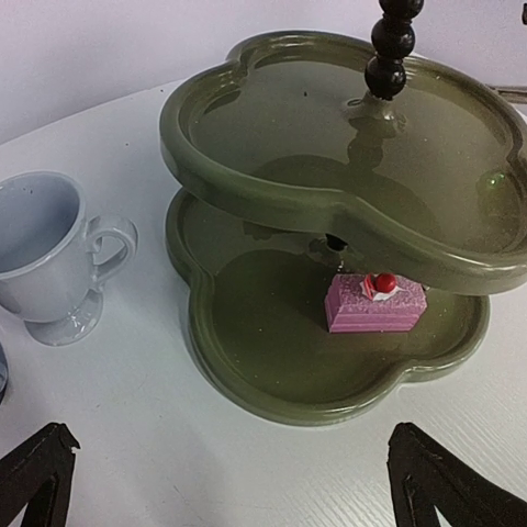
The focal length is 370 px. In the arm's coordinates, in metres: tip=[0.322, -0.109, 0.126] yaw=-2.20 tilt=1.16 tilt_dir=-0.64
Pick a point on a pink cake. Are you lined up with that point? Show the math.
Pink cake: pixel (395, 307)
Going straight down, the gripper lands at: (226, 491)
Error right in the picture ~ 0.111 m
Error up in the picture ~ 0.107 m
Picture right, in the arm's axes = (cos(yaw), sin(yaw)) = (cos(-2.20), sin(-2.20)) = (-0.589, -0.808)
Picture up, in the arm's axes = (-sin(yaw), cos(yaw)) = (0.808, -0.589)
Move = error right * picture right + error up * picture up = 0.111 * (-0.589, -0.808) + 0.107 * (0.808, -0.589) = (0.021, -0.153) m
New position = tip + move = (0.322, -0.109) + (0.021, -0.153) = (0.343, -0.262) m
Length of the move = sqrt(0.021**2 + (-0.153)**2) = 0.154 m
Lined up (within 0.02 m)? 0.154 >= 0.02, so no
